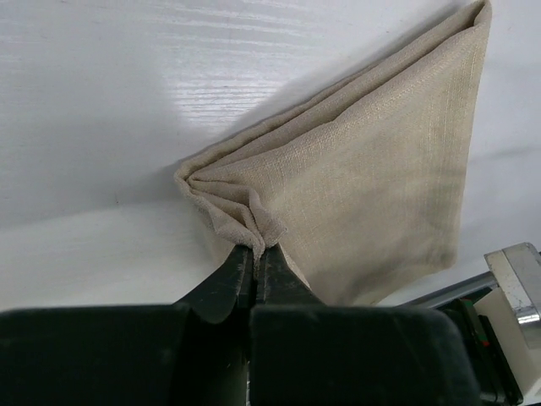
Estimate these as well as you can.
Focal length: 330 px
- Give me the range from the camera to point <275, 27>. Reply in plain English.
- Estimated at 14 cm.
- Determine whether point <214, 304> is located at a distance greater than 14 cm from the camera. True or false?
- false
- Estimate the camera's range to point <483, 321>. Reply in plain English.
- That's 20 cm.
- Straight-line distance, point <415, 213> to point <418, 19>? Reply in plain English.
- Roughly 14 cm in a straight line.
- Check: point <415, 213> nearer than 15 cm to camera? True or false?
- false
